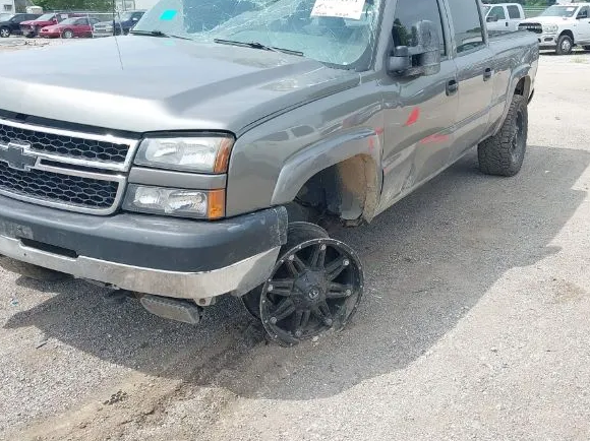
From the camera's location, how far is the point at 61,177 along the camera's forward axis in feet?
10.2

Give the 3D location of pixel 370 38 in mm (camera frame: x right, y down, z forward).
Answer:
(433, -1046, 3958)

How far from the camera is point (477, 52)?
5378 millimetres

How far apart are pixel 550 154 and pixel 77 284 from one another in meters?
5.73

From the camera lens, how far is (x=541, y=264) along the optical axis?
4.74m

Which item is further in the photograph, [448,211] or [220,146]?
[448,211]

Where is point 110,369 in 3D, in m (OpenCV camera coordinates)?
(-0.89, 0.72, 3.54)

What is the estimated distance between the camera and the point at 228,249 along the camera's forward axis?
114 inches

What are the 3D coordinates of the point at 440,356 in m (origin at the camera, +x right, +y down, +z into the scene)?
(0.75, 0.69, 3.60)

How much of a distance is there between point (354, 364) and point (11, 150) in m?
1.89

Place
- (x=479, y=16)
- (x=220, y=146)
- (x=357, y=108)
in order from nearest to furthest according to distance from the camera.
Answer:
(x=220, y=146), (x=357, y=108), (x=479, y=16)

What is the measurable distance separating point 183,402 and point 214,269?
2.42 feet

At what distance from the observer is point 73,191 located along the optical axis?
3085 mm

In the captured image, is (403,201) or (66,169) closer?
(66,169)

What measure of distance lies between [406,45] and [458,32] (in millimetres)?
1157

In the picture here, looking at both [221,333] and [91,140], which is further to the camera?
[221,333]

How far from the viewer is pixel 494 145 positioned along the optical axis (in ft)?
22.0

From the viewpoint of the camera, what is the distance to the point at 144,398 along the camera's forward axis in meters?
3.29

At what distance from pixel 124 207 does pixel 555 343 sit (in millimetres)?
2312

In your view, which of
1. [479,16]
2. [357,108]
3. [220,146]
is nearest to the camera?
[220,146]

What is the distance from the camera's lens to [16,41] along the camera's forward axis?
121 ft

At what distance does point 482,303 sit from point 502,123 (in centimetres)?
275

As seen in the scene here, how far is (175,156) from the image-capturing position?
288 cm
